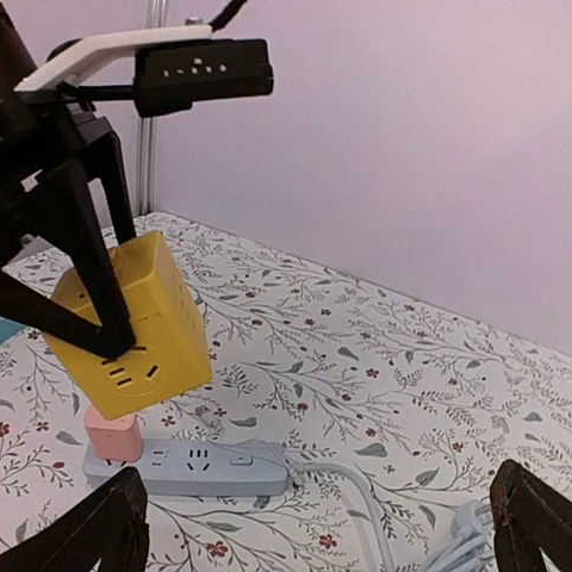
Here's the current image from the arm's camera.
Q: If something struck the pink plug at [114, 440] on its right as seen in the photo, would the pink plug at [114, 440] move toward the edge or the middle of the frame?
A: The edge.
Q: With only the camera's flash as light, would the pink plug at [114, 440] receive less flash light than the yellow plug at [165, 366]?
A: Yes.
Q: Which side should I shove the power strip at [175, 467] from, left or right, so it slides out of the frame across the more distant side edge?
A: Left.
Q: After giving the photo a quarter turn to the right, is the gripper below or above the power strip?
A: Below.
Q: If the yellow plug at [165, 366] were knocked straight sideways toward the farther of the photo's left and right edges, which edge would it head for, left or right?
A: Right.
